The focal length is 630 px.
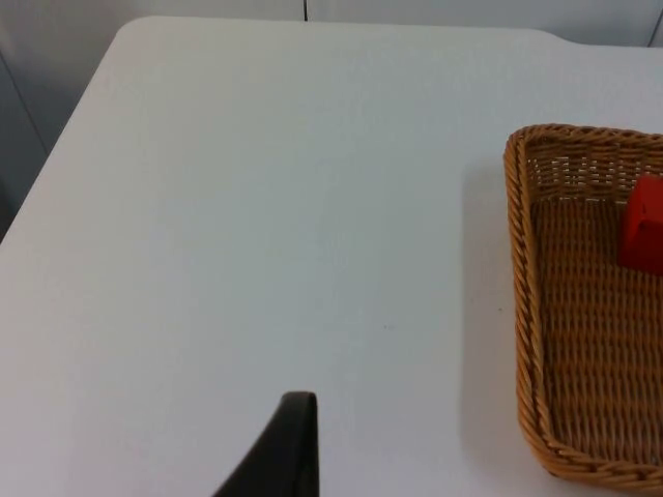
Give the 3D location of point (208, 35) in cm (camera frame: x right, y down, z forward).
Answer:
(-14.5, -25.6, 73.0)

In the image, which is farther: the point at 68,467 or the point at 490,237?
the point at 490,237

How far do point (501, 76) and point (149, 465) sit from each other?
1.694ft

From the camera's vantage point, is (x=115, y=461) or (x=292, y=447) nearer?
(x=292, y=447)

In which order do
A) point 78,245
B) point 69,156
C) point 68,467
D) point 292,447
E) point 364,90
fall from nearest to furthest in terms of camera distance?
point 292,447 < point 68,467 < point 78,245 < point 69,156 < point 364,90

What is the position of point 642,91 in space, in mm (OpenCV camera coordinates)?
(315, -173, 659)

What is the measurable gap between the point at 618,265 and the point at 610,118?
0.210 meters

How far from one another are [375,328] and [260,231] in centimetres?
13.5

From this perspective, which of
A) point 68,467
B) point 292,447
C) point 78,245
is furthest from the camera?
point 78,245

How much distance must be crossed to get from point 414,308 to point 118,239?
24.9 centimetres

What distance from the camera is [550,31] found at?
738 mm

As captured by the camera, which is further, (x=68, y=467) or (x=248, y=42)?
(x=248, y=42)

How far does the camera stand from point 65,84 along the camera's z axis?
0.847 metres

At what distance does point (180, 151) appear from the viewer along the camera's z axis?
1.964 ft

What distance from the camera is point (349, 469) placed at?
40.1 centimetres

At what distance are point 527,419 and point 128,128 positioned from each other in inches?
18.07

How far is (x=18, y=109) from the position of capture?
2.895ft

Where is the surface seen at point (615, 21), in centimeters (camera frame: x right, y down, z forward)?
(31.6, -26.9, 72.2)

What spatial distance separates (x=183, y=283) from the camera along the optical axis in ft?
1.630

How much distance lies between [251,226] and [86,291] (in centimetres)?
13.8

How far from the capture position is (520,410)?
0.360 metres

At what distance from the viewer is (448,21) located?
2.415 ft

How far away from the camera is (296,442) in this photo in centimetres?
12.5
